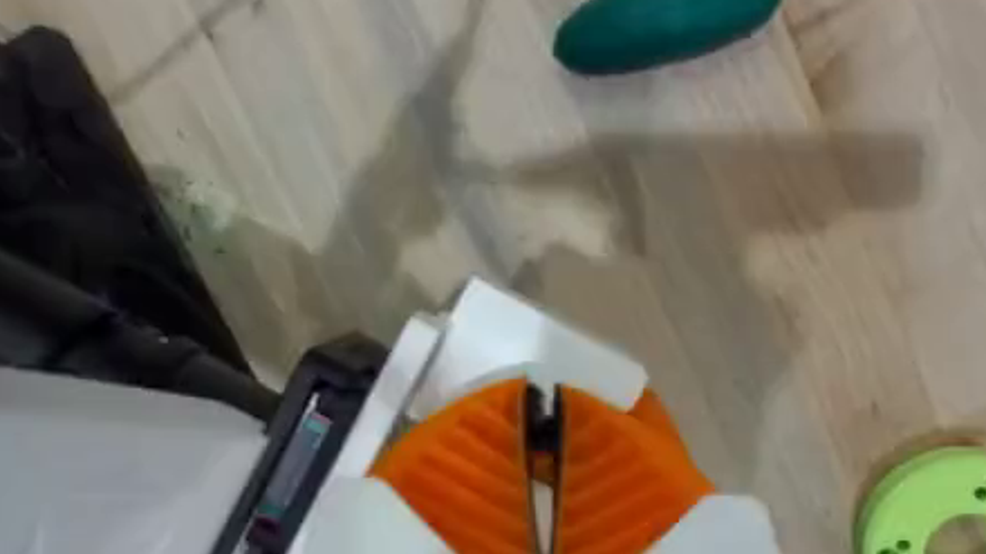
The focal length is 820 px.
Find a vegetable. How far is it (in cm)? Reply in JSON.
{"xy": [664, 21], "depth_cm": 31.4}
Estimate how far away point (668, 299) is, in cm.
36.5
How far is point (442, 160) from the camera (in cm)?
36.5
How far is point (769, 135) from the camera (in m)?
0.34
